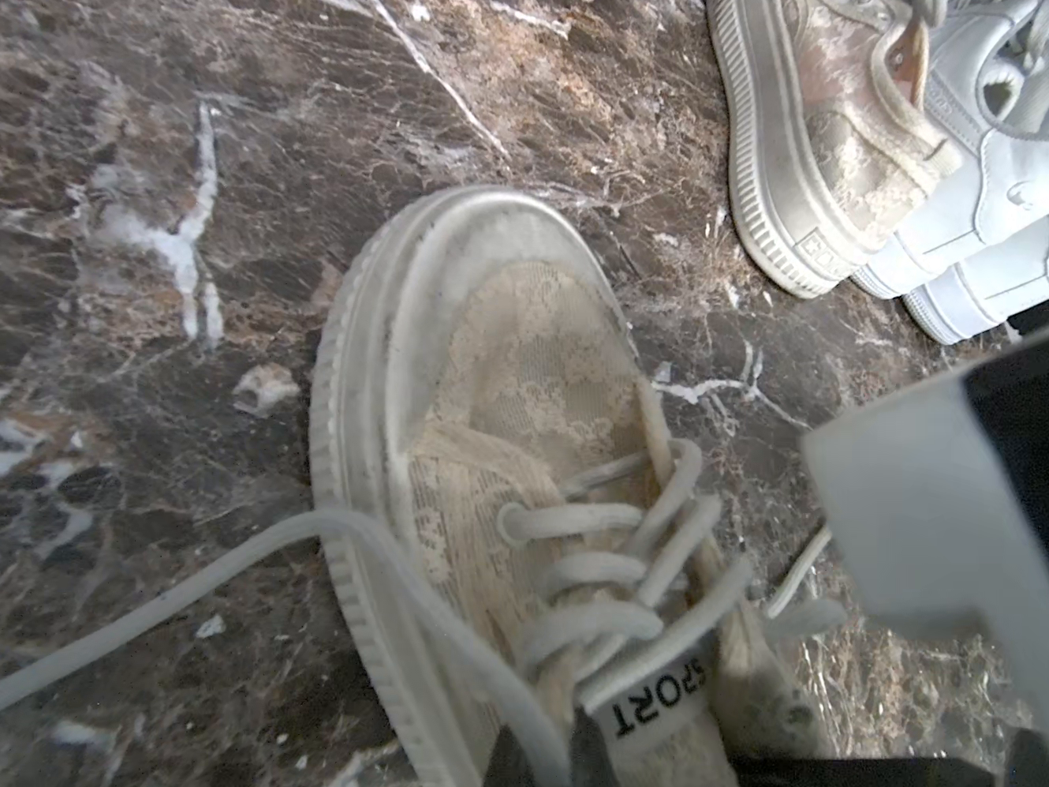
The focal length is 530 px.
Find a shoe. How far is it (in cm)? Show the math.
Pixel: (841, 155)
Edges: (730, 142), (935, 126)
Apparent span = sqrt((935 - 730)**2 + (142 - 126)**2) = 206 px
Real span ~ 9.7 cm
Depth = focal length * real span / apparent span = 530 * 9.7 / 206 = 25.0 cm
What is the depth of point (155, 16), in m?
0.16
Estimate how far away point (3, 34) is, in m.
0.14
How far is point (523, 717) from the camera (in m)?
0.08
